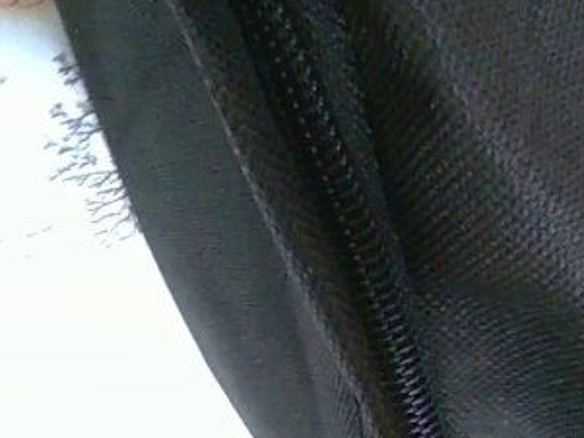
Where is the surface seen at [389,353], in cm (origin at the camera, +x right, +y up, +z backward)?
(1.1, -1.5, -8.3)

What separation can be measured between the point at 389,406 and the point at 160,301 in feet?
0.378

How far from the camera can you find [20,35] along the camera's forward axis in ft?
0.580

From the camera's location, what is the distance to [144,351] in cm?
19.1

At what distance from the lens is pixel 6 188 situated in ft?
0.586

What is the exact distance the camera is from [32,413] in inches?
7.27

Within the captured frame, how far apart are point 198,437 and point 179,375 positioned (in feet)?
0.058

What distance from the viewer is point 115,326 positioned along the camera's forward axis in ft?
0.619

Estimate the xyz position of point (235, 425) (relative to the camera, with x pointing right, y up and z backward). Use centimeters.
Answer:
(-1.5, -5.5, -20.0)

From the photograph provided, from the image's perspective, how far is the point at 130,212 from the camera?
0.186 m

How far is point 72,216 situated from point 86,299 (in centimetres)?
2.0

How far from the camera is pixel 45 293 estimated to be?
18.3 centimetres

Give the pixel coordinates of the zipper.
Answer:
(340, 243)

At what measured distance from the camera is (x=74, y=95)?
0.595 ft
